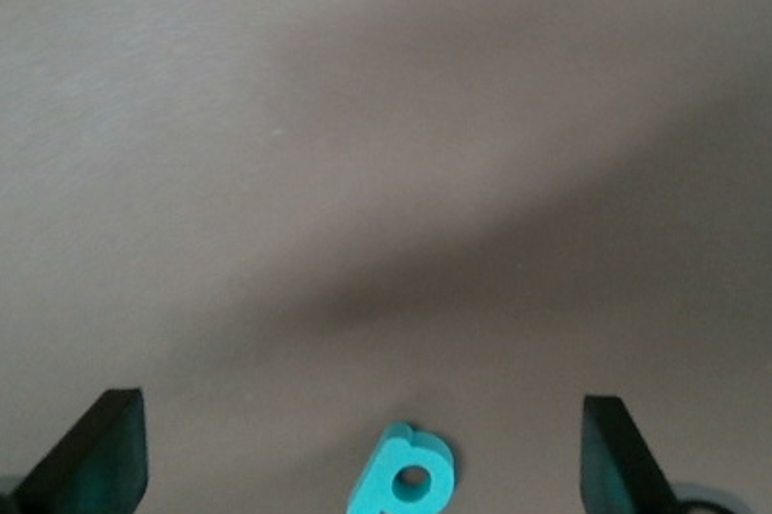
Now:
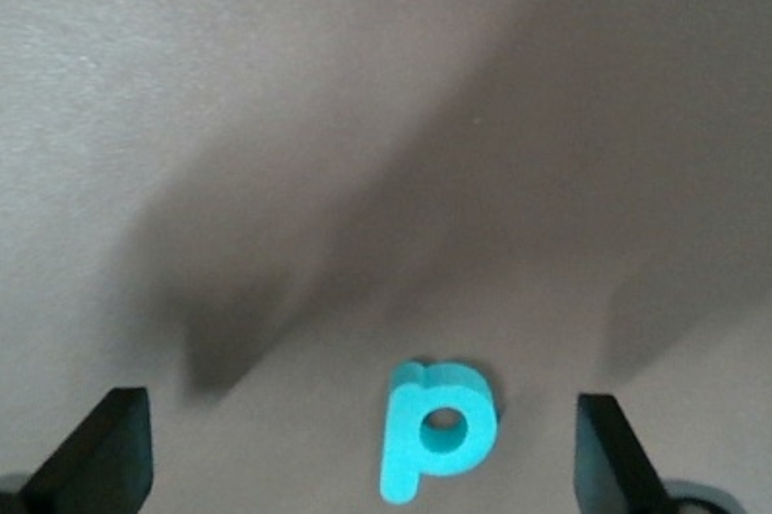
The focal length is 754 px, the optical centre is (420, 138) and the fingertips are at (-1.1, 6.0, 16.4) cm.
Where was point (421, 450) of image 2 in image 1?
[389, 494]
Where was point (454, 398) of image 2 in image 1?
[428, 461]
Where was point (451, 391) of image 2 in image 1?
[427, 454]
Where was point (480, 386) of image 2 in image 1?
[448, 458]
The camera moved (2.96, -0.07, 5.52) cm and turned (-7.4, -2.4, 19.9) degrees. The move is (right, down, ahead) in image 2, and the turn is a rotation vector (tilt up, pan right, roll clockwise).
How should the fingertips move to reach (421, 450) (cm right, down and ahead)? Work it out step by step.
In image 1: (389, 494)
Lens distortion: small
Without the rotation = (389, 494) rotated by (7.4, 2.4, -19.9) degrees = (522, 368)
Disparity in x = 522 − 421 = 101 px
Pixels from centre = 522 − 420 = 102 px
Depth = (focal length × move right − pixels from centre × move ahead) ÷ disparity = (754 × 2.96 − 102 × 5.52) ÷ 101 = (2231.84 − 563.04) ÷ 101 = 1668.8 ÷ 101 = 16.5 cm
Right of the camera = (x − centre x) × depth ÷ focal length = (421 − 420) × 16.5 ÷ 754 = 0.0 cm
Down from the camera = (y − centre y) × depth ÷ focal length = (450 − 138) × 16.5 ÷ 754 = 6.8 cm
From the fingertips = (right, down, depth) − fingertips = (0.0, 6.8, 16.5) − (-1.1, 6.0, 16.4) = (1.1, 0.8, 0.1) cm
Is that point where the fingertips would close? yes
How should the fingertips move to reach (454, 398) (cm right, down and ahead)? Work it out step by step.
In image 1: (428, 461)
Lens distortion: small
Without the rotation = (428, 461) rotated by (7.4, 2.4, -19.9) degrees = (547, 328)
Disparity in x = 547 − 454 = 93 px
Pixels from centre = 547 − 420 = 127 px
Depth = (focal length × move right − pixels from centre × move ahead) ÷ disparity = (754 × 2.96 − 127 × 5.52) ÷ 93 = (2231.84 − 701.04) ÷ 93 = 1530.8 ÷ 93 = 16.5 cm
Right of the camera = (x − centre x) × depth ÷ focal length = (454 − 420) × 16.5 ÷ 754 = 0.7 cm
Down from the camera = (y − centre y) × depth ÷ focal length = (398 − 138) × 16.5 ÷ 754 = 5.7 cm
From the fingertips = (right, down, depth) − fingertips = (0.7, 5.7, 16.5) − (-1.1, 6.0, 16.4) = (1.8, -0.3, 0.1) cm
Is that point where the fingertips would close? yes
